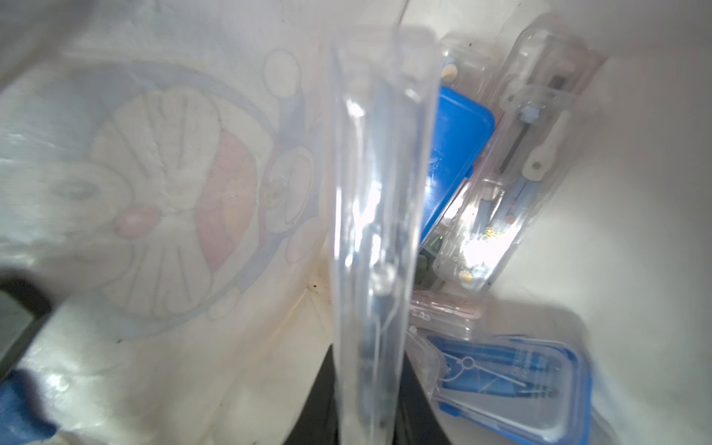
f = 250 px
Say the depth of the surface at (x=417, y=359).
0.215 metres

Where along the depth axis is the surface at (x=576, y=213), counting from the camera?
0.163 metres

So how far is the surface at (x=576, y=213) from the surface at (x=414, y=383)?
0.162 metres

